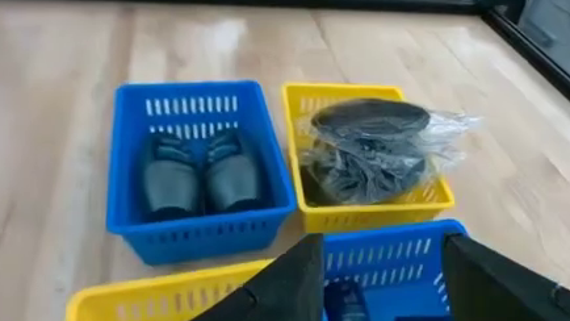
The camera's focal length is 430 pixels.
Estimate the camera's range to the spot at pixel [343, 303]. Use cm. 25.6 centimetres.
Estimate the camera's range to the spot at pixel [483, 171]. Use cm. 40.5 centimetres.
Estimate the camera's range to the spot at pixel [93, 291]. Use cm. 22.4 centimetres.
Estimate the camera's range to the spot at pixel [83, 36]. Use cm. 52.5 centimetres.
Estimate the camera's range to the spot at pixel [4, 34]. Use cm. 51.1 centimetres.
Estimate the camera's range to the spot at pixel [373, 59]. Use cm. 55.0 centimetres.
